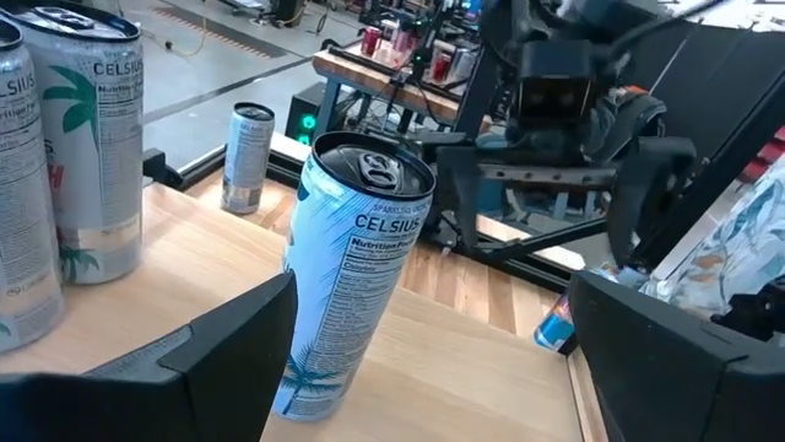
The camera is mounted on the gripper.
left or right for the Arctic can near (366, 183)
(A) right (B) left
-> B
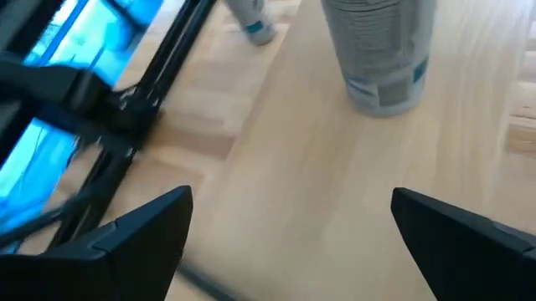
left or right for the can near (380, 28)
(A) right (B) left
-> A
